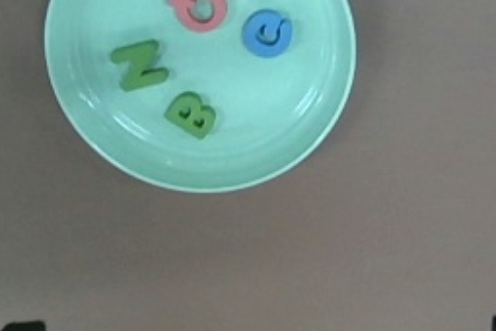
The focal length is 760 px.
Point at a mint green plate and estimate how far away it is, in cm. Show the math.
Position in the image: (273, 108)
Endpoints: (45, 44), (354, 44)
Span in the image = 354 - 45 = 309 px
Real span ~ 19.7 cm
Depth = focal length * real span / span in the image = 760 * 19.7 / 309 = 48.5 cm
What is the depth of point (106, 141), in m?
0.506
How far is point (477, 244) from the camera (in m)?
0.561
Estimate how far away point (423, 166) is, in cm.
53.9
